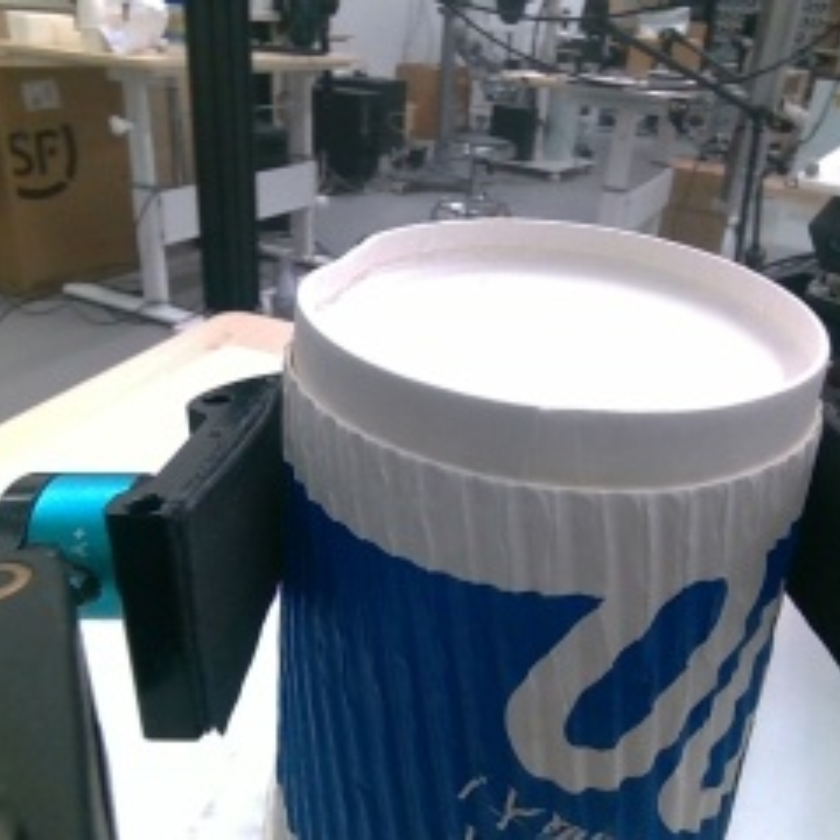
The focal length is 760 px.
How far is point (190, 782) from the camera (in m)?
0.282
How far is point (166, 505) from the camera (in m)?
0.072
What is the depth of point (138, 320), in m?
2.296
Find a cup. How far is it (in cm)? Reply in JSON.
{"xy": [554, 593], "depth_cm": 7.2}
